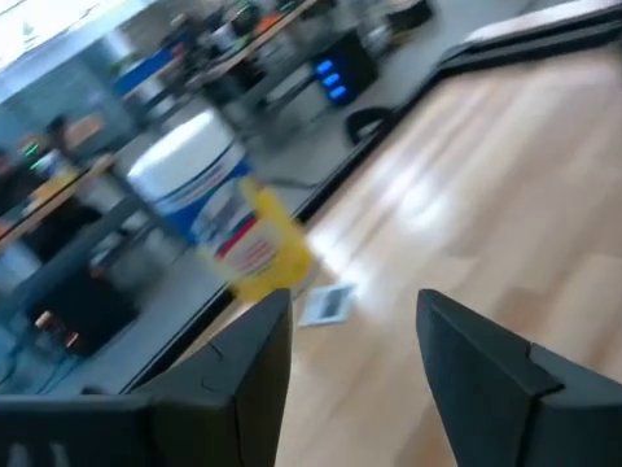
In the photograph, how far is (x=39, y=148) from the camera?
3.174 metres

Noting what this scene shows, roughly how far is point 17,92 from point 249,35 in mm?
1790

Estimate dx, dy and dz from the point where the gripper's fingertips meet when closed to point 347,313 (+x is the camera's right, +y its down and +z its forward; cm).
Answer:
(2.4, 5.9, 30.8)

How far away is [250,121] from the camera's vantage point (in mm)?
3620

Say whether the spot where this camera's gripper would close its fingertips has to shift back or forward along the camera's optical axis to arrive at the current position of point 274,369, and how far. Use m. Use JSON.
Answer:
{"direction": "back", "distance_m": 0.029}

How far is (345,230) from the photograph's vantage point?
535mm

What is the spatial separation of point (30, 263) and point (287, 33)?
103.89 inches

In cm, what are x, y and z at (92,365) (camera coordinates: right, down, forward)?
(-144.1, 86.9, 277.9)

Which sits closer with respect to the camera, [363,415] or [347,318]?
[363,415]

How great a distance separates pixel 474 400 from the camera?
0.073m

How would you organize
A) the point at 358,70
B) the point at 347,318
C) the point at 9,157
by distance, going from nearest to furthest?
1. the point at 347,318
2. the point at 9,157
3. the point at 358,70

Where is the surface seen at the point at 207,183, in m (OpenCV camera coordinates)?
(-0.098, -0.048, 0.404)

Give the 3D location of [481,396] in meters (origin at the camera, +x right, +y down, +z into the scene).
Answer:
(0.029, 0.028, 0.070)

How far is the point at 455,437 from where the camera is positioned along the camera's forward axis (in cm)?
8.2

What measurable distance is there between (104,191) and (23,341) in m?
1.172

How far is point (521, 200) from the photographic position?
0.405 m

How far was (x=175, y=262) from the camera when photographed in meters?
3.345

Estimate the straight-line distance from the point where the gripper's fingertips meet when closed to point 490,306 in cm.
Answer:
26.3

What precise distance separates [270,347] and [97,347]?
326.9 cm

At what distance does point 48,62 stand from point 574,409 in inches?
156.97

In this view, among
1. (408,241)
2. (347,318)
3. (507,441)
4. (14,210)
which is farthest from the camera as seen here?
(14,210)

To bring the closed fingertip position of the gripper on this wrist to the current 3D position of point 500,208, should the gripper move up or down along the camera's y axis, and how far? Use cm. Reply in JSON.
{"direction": "up", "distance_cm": 4.5}

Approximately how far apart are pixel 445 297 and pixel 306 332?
0.348 metres

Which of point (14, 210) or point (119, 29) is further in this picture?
point (119, 29)

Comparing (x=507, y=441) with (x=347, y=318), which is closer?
(x=507, y=441)

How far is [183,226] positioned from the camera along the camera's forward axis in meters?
0.425

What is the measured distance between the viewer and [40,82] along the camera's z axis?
319.7 cm
